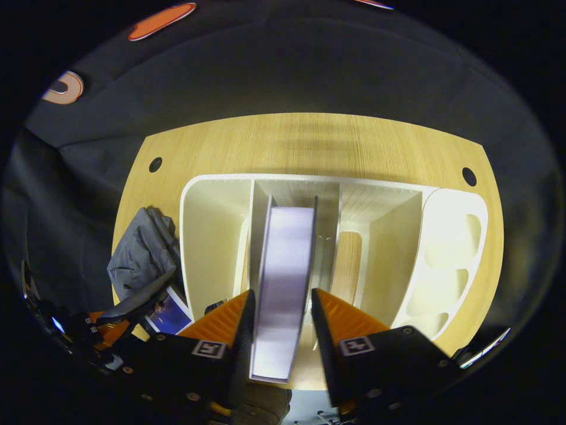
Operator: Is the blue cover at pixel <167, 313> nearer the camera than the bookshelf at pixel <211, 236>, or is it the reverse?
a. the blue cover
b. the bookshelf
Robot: b.
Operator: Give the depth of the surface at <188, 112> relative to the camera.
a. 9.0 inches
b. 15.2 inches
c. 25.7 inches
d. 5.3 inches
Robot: b.
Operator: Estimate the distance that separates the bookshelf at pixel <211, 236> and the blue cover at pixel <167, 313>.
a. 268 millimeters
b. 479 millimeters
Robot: a.
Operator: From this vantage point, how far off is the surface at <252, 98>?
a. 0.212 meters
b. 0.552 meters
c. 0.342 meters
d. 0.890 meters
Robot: c.
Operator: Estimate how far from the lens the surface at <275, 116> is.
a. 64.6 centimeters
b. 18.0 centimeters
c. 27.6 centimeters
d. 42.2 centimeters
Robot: d.
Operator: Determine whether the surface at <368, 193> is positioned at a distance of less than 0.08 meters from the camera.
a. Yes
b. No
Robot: b.
